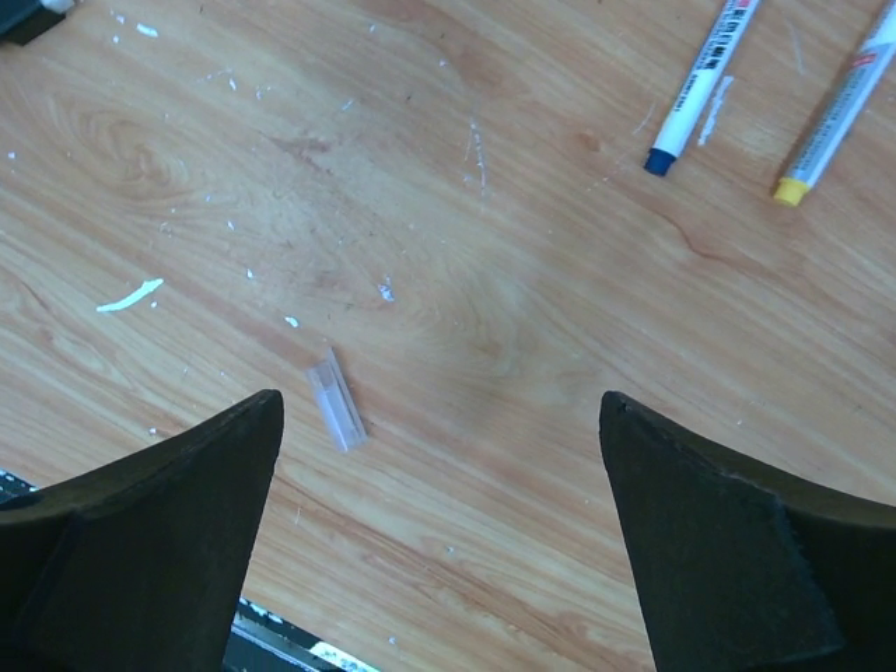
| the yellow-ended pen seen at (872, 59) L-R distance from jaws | right by 16cm |
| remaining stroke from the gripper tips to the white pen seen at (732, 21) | 12cm |
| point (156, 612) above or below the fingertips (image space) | below |
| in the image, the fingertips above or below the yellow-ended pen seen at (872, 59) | below |
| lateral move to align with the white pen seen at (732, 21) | right by 11cm |
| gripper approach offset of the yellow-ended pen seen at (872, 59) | 11cm |
